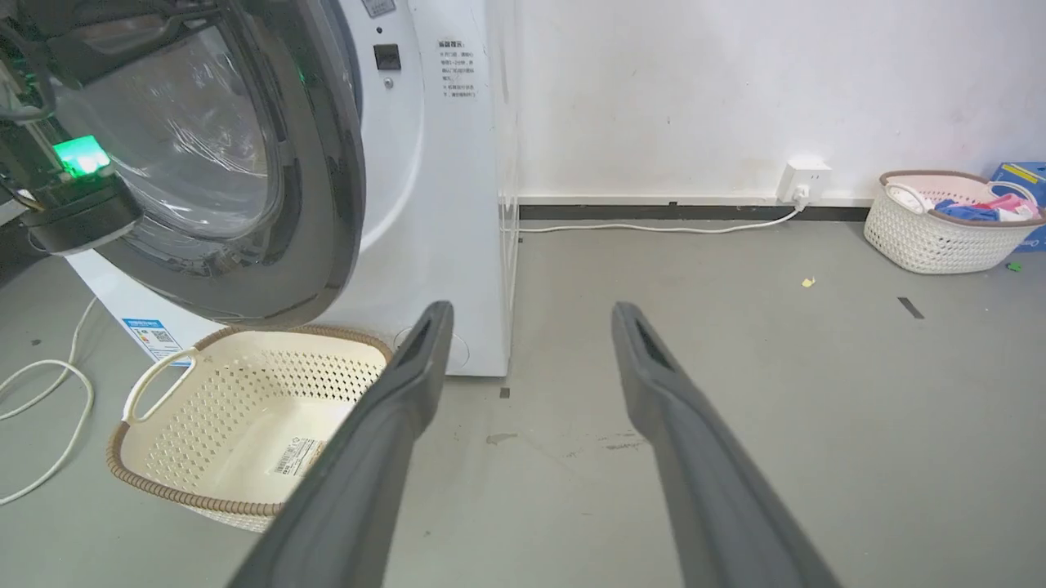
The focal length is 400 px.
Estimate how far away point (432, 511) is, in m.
0.520
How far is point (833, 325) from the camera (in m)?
0.753
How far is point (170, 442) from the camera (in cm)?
49.7
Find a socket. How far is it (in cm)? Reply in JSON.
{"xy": [807, 172], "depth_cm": 92.7}
